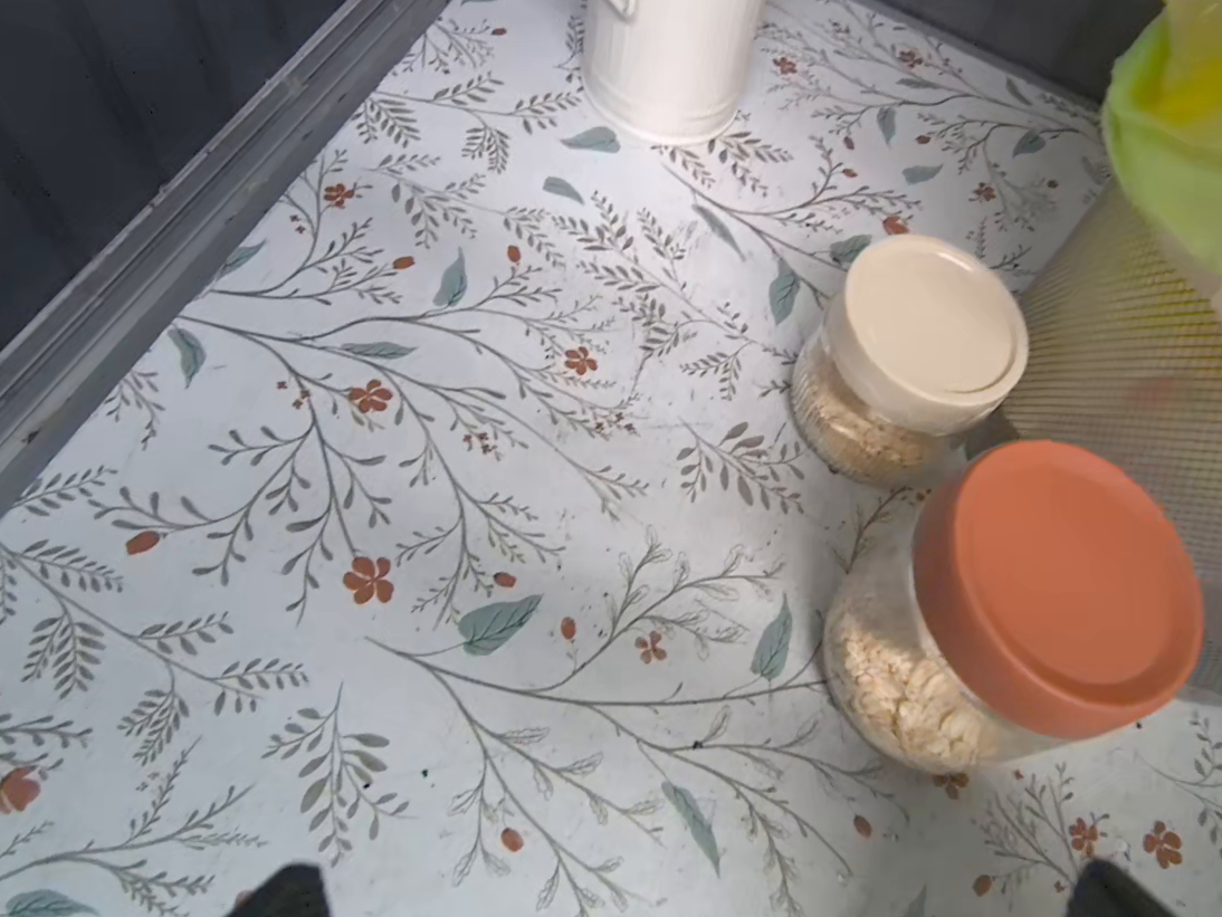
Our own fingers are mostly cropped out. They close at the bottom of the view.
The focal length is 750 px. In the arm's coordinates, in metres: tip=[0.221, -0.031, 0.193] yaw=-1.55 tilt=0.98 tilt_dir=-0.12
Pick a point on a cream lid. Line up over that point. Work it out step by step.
Cream lid: pixel (925, 334)
Where the gripper would land: (581, 905)
Gap right in the image: about 0.116 m
Gap up in the image: about 0.185 m
Image right, in the arm's axes = (cos(yaw), sin(yaw)) = (cos(-1.55), sin(-1.55)) = (0.021, -1.000)
Image up, in the arm's axes = (-sin(yaw), cos(yaw)) = (1.000, 0.021)
Move = gap right * image right + gap up * image up = 0.116 * (0.021, -1.000) + 0.185 * (1.000, 0.021) = (0.187, -0.112) m
New position = tip + move = (0.221, -0.031) + (0.187, -0.112) = (0.408, -0.143) m
Length of the move = sqrt(0.187^2 + (-0.112)^2) = 0.218 m
Lined up before moving (within 0.02 m)? 0.218 >= 0.02, so no
